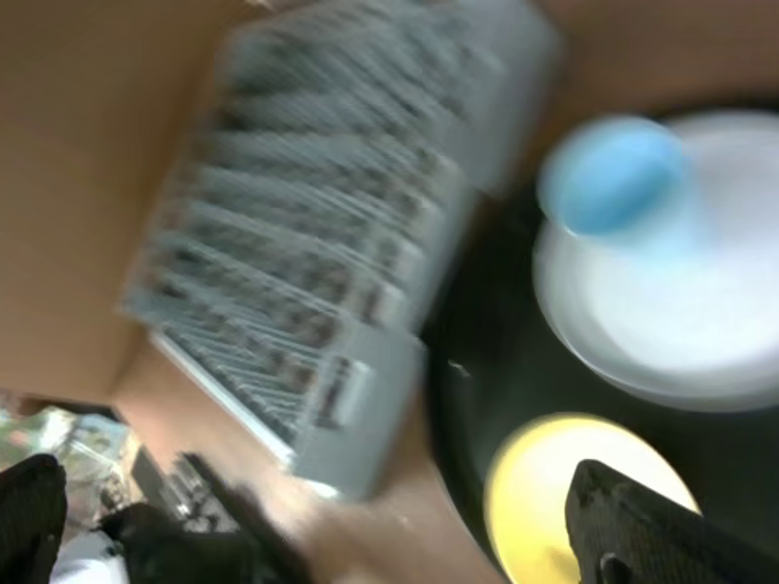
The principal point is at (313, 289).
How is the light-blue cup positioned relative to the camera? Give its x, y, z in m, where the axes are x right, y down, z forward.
(0.196, -0.060, 0.335)
